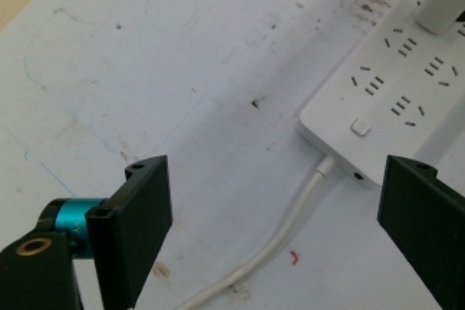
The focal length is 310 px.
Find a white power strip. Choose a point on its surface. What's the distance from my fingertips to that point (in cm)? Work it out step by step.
Where the fingertips would meet: pixel (274, 192), depth ≈ 11.4 cm
White power strip: pixel (391, 94), depth ≈ 24.1 cm
Forward = object depth - fingertip depth = 24.1 - 11.4 = 12.7 cm
Right of the fingertips ≈ 10.1 cm
Down from the fingertips ≈ -6.8 cm
Distance = √(forward² + right² + down²) = √(12.7² + 10.1² + (-6.8)²) = 17.6 cm
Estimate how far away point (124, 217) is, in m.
0.08
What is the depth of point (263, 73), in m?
0.28
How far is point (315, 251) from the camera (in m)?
0.26
